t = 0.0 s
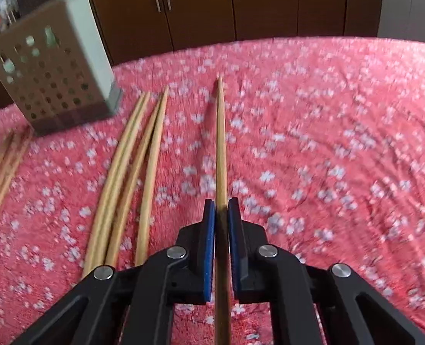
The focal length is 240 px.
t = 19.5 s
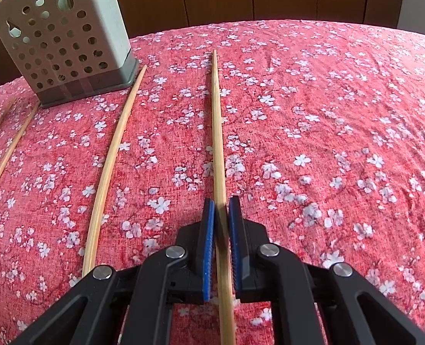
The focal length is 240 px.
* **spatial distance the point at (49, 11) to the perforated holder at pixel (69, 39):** 3.7 centimetres.
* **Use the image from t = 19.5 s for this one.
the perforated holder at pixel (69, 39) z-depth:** 16.5 centimetres.
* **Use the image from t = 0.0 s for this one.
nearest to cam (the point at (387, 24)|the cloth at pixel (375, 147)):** The cloth at pixel (375, 147).
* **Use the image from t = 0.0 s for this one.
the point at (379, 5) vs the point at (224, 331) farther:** The point at (379, 5).
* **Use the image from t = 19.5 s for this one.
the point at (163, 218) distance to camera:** 13.6 centimetres.
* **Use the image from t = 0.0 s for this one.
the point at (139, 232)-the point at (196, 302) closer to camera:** The point at (196, 302).
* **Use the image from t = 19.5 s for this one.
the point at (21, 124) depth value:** 22.0 centimetres.
